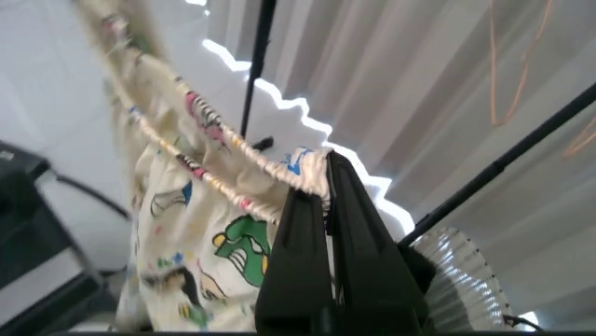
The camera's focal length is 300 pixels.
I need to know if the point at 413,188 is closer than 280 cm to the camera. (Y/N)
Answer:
Y.
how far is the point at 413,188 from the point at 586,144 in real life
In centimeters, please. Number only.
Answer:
52.6
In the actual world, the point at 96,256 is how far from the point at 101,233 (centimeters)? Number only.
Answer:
8.0
